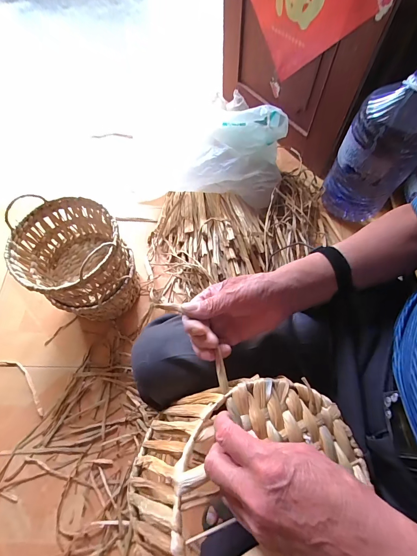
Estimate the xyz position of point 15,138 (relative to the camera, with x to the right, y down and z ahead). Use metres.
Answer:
(-1.074, -0.773, 1.567)

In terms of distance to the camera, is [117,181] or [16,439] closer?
[16,439]

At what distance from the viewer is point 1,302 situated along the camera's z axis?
94.3cm

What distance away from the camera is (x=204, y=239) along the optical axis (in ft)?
3.087

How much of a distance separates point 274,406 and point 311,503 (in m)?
0.114

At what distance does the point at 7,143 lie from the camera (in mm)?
1553

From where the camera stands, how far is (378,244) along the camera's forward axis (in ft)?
1.201

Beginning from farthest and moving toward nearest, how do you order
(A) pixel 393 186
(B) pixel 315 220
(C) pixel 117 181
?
(C) pixel 117 181, (B) pixel 315 220, (A) pixel 393 186

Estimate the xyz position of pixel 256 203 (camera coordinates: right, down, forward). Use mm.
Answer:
(168, -264, 989)

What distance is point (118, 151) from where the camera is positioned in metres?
1.339

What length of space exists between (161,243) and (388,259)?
0.749m

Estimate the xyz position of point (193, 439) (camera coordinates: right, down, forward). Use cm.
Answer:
(-1.5, 15.9, 27.7)

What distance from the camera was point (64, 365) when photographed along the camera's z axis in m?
0.842

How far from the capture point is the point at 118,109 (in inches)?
56.34

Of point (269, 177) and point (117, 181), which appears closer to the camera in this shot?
point (269, 177)

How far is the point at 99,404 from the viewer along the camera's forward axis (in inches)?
31.15

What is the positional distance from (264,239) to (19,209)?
907 mm

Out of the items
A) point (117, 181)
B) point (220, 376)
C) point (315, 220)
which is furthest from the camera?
point (117, 181)

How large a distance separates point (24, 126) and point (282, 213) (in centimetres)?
154.5

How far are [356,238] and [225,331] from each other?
214mm

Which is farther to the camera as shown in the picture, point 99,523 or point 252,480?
point 99,523

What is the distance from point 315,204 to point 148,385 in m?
0.871

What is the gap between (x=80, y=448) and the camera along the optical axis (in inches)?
29.58
